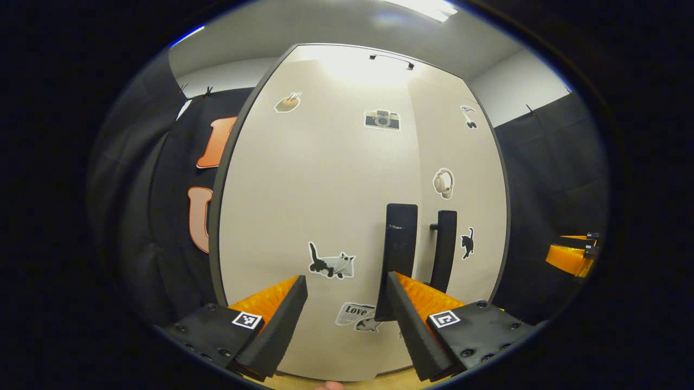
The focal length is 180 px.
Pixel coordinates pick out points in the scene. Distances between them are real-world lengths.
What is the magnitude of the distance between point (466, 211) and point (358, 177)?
18.0 centimetres

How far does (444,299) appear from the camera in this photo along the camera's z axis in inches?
3.36

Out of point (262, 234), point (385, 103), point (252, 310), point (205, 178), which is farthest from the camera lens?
point (205, 178)

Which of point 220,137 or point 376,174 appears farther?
point 220,137

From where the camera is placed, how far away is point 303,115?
8.96 inches

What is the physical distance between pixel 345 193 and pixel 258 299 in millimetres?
159

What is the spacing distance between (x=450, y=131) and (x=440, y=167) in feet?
0.32

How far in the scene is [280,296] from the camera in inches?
3.92

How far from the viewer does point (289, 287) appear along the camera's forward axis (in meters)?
0.12

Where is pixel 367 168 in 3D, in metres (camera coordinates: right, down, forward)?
(0.026, -0.041, 0.219)

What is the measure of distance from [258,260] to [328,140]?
7.79 inches

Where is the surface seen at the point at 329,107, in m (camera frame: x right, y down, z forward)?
(-0.027, -0.157, 0.235)

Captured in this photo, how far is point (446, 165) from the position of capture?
23.4 centimetres

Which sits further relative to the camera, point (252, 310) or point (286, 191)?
point (286, 191)

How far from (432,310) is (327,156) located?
21.3 cm

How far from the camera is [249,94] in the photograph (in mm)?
625

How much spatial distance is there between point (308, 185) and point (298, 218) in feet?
0.15

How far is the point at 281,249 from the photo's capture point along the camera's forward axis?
0.606 ft

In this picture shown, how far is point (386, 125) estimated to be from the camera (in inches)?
9.37

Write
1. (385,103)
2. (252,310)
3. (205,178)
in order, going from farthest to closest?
(205,178), (385,103), (252,310)

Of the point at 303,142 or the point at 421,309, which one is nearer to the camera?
the point at 421,309

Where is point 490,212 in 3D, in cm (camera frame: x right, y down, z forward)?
(25.5, 3.2, 22.9)

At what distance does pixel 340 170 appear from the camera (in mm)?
214
